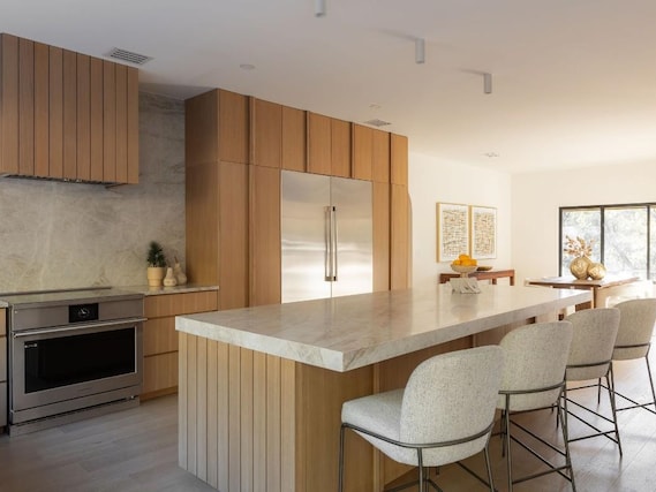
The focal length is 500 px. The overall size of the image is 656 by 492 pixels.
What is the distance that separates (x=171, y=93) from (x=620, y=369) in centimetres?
502

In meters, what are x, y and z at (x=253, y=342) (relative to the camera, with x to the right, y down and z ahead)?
(-0.30, 0.39, 2.00)

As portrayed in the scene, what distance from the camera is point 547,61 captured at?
12.1 feet

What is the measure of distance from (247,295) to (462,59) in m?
2.68

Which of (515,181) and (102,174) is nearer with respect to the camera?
(102,174)

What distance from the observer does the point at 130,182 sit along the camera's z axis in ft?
12.9

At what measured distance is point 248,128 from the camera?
4.63 metres

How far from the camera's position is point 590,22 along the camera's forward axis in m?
3.04

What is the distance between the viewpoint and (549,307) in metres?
2.99

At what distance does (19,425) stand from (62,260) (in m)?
1.30

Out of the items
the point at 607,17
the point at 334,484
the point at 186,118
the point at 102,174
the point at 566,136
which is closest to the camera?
the point at 334,484

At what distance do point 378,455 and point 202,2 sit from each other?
8.52 feet

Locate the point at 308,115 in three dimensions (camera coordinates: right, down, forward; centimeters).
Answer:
(-20, -133, 513)

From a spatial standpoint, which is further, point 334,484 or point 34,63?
point 34,63

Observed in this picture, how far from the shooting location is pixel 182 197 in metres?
4.78

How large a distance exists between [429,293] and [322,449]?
5.66ft

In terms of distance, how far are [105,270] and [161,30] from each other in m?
2.07

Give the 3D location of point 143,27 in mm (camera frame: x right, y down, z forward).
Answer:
(-1161, -1381, 3188)

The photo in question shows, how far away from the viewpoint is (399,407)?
1.96 meters

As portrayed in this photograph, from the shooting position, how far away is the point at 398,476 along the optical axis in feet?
8.23

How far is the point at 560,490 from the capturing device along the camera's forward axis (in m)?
2.43

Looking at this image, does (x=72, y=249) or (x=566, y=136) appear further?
(x=566, y=136)

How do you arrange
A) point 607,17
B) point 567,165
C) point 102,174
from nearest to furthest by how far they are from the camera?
point 607,17
point 102,174
point 567,165
